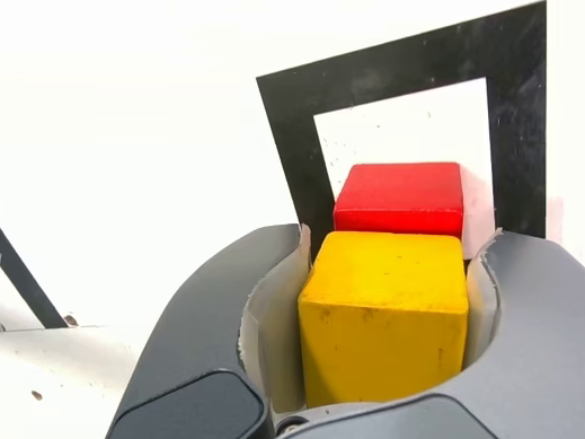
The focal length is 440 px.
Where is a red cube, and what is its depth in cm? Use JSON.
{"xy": [393, 198], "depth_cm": 14.0}
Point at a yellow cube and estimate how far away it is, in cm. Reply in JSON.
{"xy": [416, 326], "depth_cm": 10.3}
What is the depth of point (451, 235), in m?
0.131
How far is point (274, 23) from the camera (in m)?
0.152
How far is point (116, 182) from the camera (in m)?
0.204
